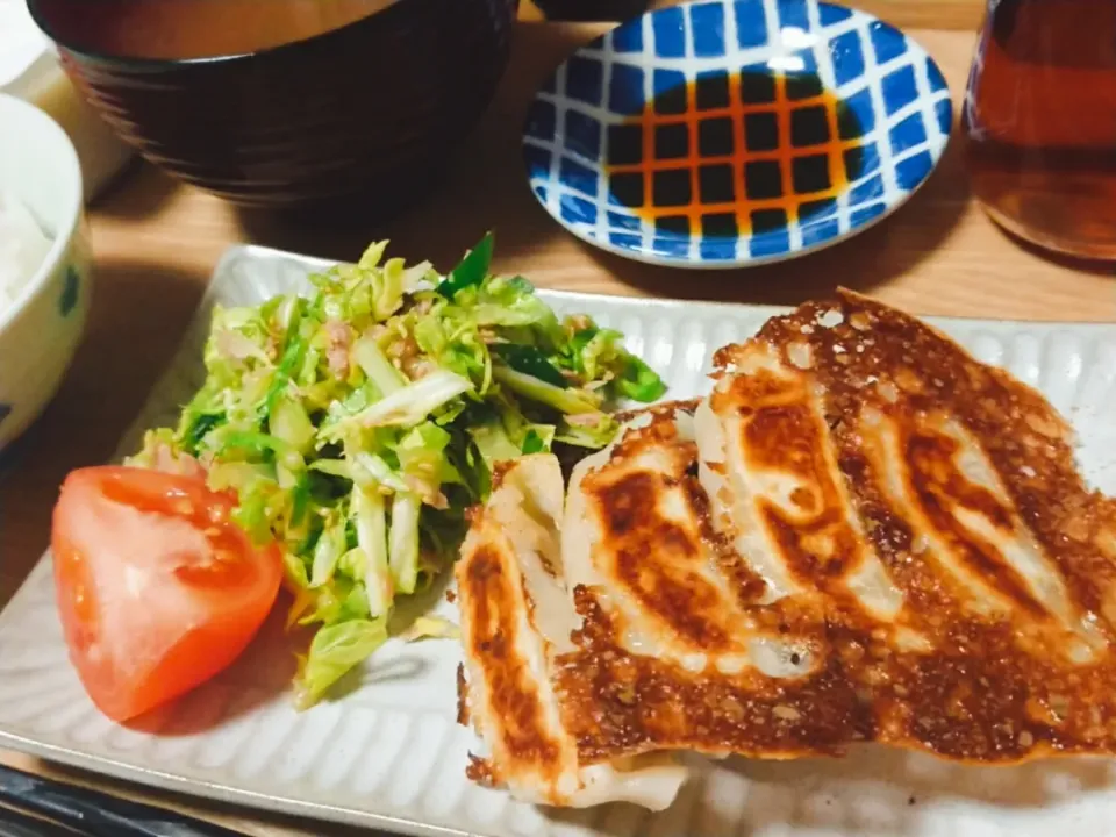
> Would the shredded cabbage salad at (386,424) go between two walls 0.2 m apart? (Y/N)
Y
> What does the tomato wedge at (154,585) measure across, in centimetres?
about 4.5 cm
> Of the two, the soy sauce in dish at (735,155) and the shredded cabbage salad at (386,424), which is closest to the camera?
the shredded cabbage salad
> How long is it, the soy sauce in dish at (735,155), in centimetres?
about 6.5 cm
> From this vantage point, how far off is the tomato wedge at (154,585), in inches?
about 12.2 in
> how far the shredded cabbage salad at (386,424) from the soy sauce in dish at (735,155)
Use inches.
about 4.9 in
